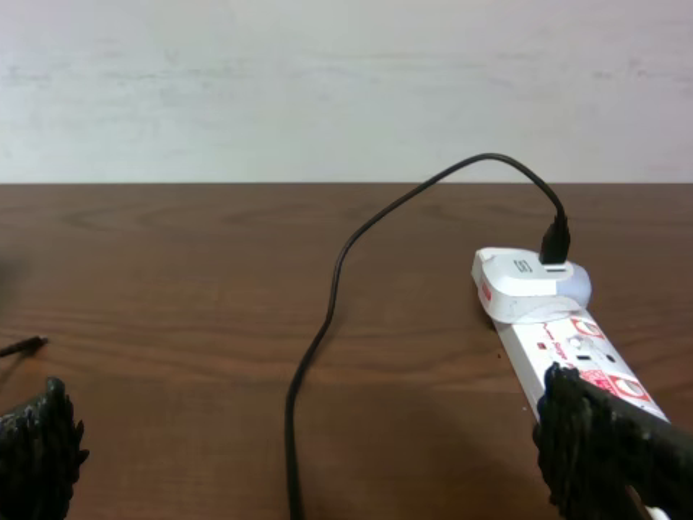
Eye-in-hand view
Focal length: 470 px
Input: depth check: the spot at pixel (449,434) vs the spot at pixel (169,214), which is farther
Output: the spot at pixel (169,214)
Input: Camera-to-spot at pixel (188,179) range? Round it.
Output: about 61 centimeters
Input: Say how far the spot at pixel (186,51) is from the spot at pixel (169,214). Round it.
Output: about 19 centimeters
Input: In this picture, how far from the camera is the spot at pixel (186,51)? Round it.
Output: about 53 centimeters
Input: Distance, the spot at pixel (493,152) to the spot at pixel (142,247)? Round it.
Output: about 43 centimeters
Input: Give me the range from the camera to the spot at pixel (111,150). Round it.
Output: about 59 centimeters
